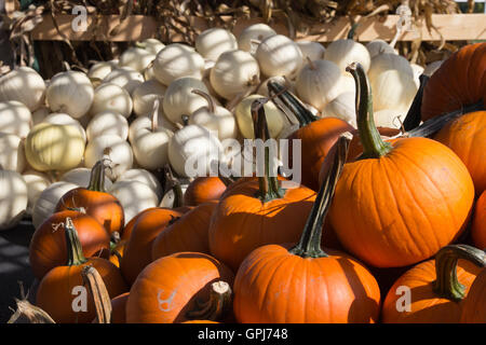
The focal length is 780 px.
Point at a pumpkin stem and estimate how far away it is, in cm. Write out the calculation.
Pixel: (322, 204)
Edges: (305, 257), (345, 136)
Size in pixels = sqrt((345 - 305)^2 + (257 - 136)^2) = 127 px
Physical size ≈ 21.1 cm
Depth = focal length * physical size / size in pixels = 780 * 21.1 / 127 = 129.6 cm
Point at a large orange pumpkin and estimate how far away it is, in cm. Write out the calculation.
Pixel: (399, 193)
Edges: (358, 64), (418, 260)
Size in pixels = sqrt((418 - 358)^2 + (260 - 64)^2) = 205 px
Physical size ≈ 34.8 cm
Depth = focal length * physical size / size in pixels = 780 * 34.8 / 205 = 132.4 cm
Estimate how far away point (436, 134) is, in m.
1.515
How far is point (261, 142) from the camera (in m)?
1.417
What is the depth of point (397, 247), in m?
1.311
